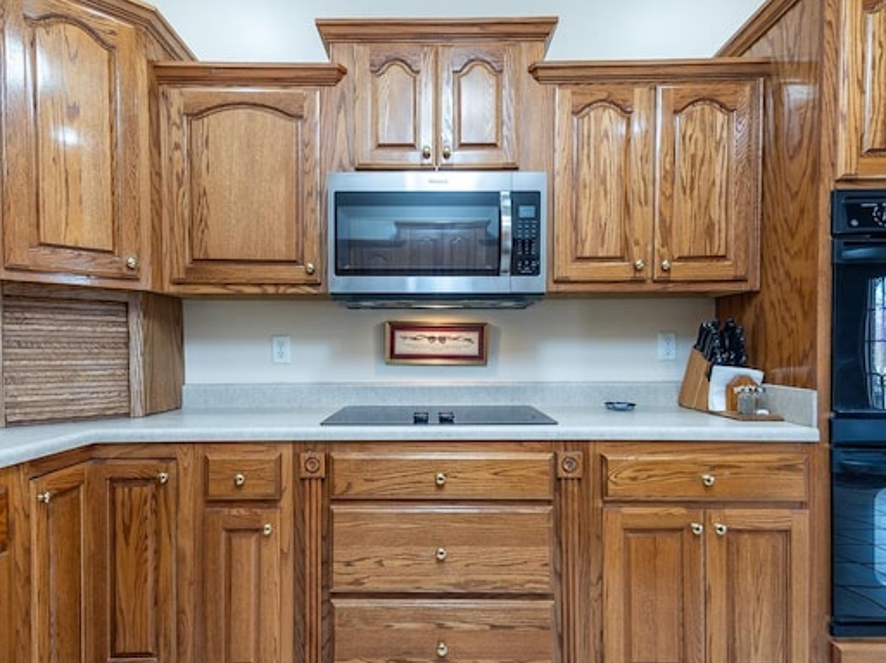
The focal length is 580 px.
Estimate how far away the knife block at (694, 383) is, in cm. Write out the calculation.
Endpoints: (696, 349), (692, 410)
Real span: about 23.0 cm
Span in the image = sqrt((696 - 692)^2 + (410 - 349)^2) = 61 px
Depth = focal length * real span / span in the image = 580 * 23.0 / 61 = 218.7 cm
